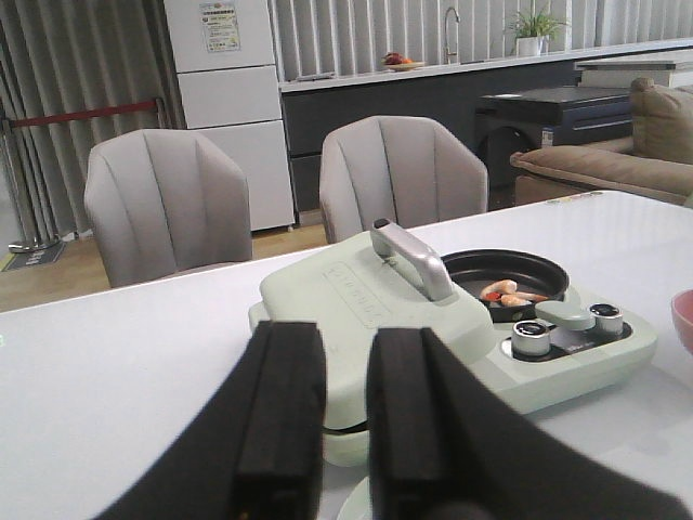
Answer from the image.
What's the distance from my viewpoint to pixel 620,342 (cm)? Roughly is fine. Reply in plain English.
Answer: Relative to the camera, pixel 620,342 sits at a depth of 50 cm.
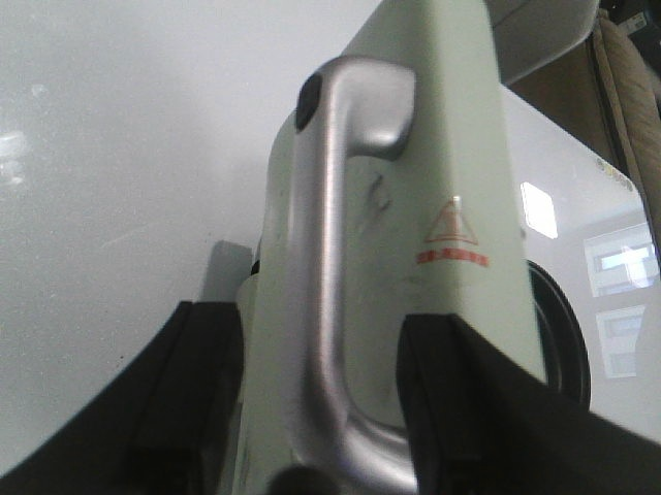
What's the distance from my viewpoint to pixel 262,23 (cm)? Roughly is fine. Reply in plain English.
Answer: Relative to the camera, pixel 262,23 sits at a depth of 48 cm.
